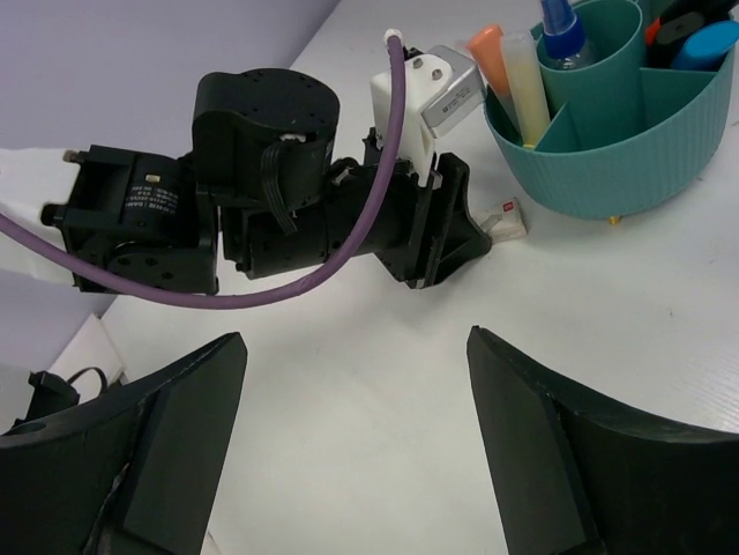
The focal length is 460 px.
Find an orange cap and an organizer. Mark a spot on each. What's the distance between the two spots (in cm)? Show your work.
Orange cap: at (483, 46), depth ≈ 30.1 cm
Organizer: at (650, 150), depth ≈ 26.4 cm
Difference across the image ≈ 11.9 cm
Depth difference = 30.1 − 26.4 = 3.7 cm
Total distance = √(difference across the image² + depth difference²) = √(11.9² + 3.7²) = 12.5 cm
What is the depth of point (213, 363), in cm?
11.8
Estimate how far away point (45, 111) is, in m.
0.599
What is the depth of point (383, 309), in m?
0.416
